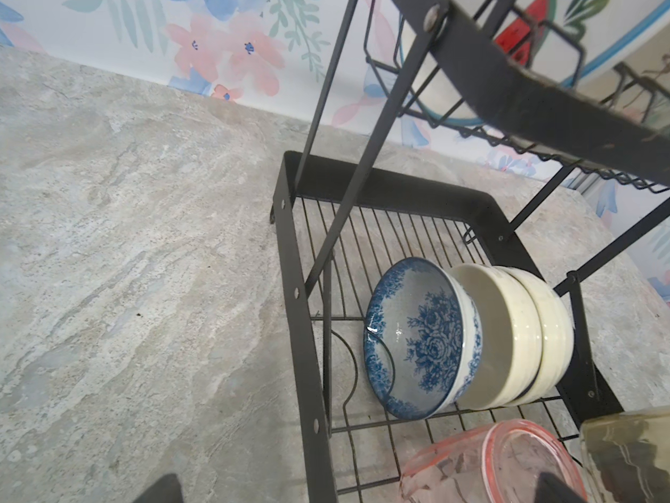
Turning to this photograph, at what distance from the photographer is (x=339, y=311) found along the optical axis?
35.0 centimetres

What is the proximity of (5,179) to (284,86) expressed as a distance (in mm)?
348

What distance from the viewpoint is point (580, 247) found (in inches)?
24.14

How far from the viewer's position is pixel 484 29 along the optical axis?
0.12 metres

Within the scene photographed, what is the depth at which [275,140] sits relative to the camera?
0.50m

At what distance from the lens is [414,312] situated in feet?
1.04

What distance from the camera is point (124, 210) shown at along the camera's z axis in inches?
13.69

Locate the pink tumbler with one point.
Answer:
[475, 501]

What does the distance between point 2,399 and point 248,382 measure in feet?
0.48

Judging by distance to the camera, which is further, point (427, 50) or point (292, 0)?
point (292, 0)

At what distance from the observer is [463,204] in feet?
1.55

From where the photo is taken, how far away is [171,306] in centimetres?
30.0

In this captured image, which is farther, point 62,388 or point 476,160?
point 476,160

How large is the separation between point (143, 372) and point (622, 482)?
1.061 feet

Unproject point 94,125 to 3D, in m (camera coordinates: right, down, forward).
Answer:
(-0.249, -0.120, 0.406)

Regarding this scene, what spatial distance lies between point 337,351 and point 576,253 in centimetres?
50.6

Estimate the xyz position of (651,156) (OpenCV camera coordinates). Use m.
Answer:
(0.132, -0.037, 0.144)

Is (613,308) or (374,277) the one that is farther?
(613,308)
